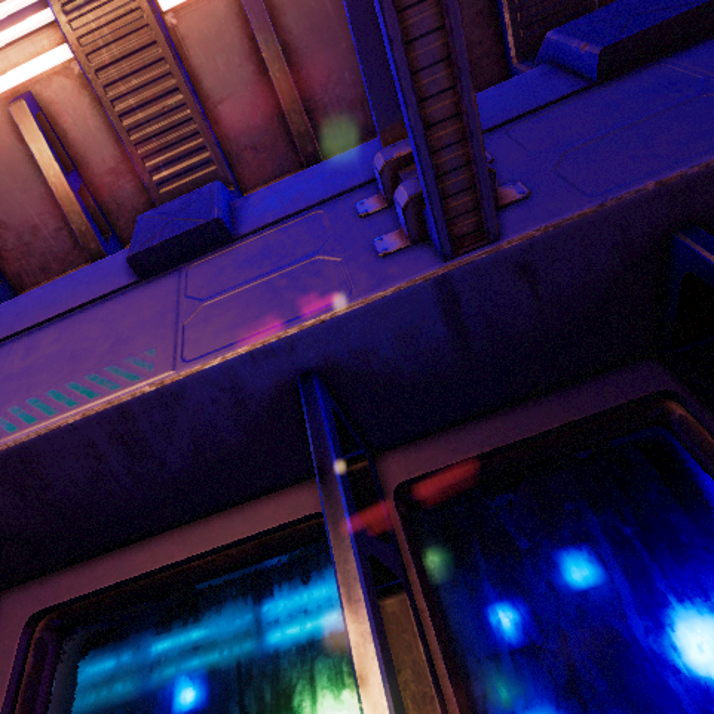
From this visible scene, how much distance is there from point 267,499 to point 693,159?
164cm

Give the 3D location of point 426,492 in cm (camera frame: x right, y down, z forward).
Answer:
(24, 47, 161)

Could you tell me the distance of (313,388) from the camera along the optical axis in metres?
1.41

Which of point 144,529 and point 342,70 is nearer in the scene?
point 144,529

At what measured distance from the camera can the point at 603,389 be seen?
1.58 metres

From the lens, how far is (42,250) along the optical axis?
2.53 m

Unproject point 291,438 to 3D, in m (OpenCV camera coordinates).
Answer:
(-0.22, 0.28, 1.58)

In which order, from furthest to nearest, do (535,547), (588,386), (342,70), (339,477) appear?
1. (342,70)
2. (588,386)
3. (535,547)
4. (339,477)

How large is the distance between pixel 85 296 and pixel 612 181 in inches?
76.2

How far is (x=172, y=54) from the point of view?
2.20m

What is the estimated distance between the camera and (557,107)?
5.95 ft

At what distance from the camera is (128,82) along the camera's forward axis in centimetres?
222

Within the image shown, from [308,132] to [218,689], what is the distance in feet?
7.38

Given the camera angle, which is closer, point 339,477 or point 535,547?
point 339,477

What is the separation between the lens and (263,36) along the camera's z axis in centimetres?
216

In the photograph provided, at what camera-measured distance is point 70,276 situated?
2.13m

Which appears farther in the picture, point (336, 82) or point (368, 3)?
point (336, 82)

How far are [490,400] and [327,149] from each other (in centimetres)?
160

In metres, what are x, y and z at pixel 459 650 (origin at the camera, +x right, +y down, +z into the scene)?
(0.30, 0.86, 1.32)

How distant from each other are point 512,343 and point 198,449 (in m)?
1.08

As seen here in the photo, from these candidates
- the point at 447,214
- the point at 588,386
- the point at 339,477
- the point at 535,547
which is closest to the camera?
the point at 339,477

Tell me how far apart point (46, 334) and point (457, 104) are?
1.70m

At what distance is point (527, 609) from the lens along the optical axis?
4.42 feet
